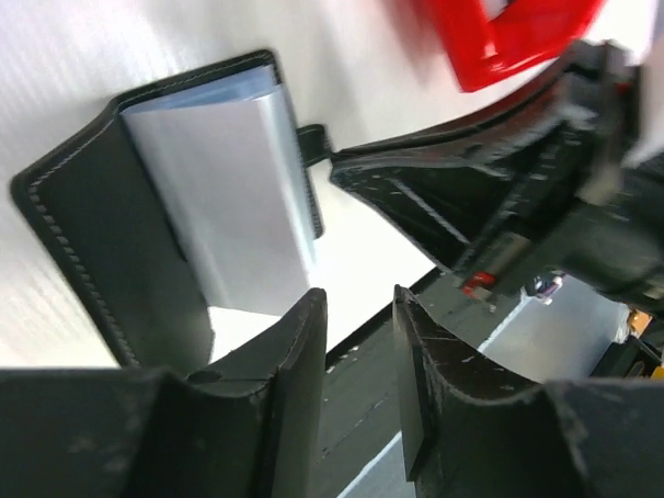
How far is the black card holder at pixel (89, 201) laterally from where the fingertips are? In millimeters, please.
left 81

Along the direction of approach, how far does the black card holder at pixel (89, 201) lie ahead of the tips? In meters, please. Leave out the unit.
0.009

